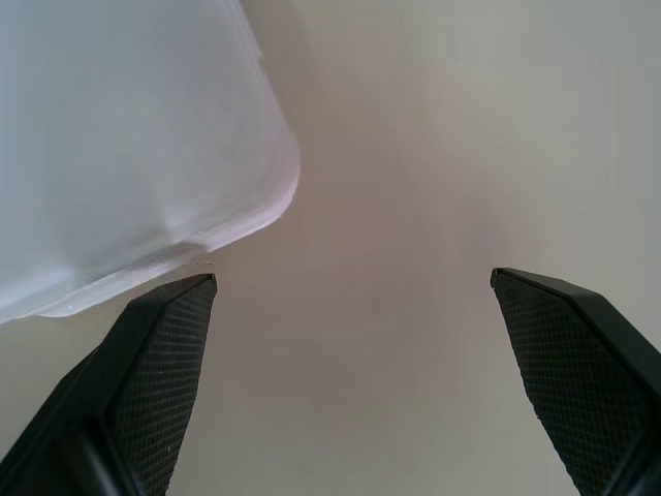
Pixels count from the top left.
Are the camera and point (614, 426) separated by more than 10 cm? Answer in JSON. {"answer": false}
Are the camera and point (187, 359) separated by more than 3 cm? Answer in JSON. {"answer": true}
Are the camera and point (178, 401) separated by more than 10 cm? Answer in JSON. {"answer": false}
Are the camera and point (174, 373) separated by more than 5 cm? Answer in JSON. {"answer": true}
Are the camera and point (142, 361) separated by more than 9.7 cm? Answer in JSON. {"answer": false}
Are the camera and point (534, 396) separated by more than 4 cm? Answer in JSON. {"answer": true}
